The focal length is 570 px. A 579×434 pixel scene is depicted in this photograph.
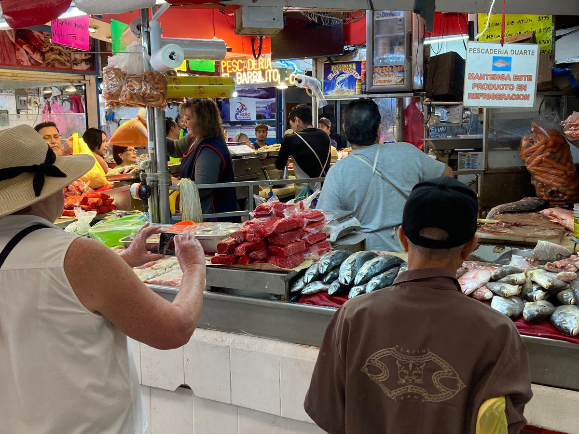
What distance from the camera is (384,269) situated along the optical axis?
2.64m

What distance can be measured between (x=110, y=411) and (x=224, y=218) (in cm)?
338

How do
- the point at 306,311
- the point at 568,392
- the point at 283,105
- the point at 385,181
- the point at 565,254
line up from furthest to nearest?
the point at 283,105 → the point at 385,181 → the point at 565,254 → the point at 306,311 → the point at 568,392

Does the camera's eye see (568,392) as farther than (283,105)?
No

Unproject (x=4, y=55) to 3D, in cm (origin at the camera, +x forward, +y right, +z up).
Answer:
(728, -374, 212)

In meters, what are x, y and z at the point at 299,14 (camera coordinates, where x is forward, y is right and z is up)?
(10.21, 0.18, 3.64)

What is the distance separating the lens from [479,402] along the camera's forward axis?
4.86 feet

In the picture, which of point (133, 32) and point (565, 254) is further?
point (133, 32)

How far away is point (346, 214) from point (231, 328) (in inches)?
42.2

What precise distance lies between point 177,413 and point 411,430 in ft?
6.03

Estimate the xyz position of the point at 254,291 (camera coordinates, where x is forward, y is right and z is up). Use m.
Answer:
(2.86, -0.18, -0.38)

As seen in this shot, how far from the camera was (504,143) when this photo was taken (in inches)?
253

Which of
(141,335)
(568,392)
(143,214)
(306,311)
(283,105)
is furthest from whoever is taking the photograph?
(283,105)

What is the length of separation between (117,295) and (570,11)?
15.7 feet

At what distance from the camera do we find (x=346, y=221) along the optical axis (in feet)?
11.1

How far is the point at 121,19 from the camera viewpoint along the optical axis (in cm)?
893

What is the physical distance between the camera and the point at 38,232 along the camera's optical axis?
1.79 metres

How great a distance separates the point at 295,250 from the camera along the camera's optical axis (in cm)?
286

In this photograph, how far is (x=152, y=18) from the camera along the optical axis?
372 cm

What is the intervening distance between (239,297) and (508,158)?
4.68 meters

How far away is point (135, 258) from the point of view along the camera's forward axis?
8.41 ft

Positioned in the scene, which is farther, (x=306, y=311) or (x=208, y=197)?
(x=208, y=197)

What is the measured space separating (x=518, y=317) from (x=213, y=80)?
100 inches
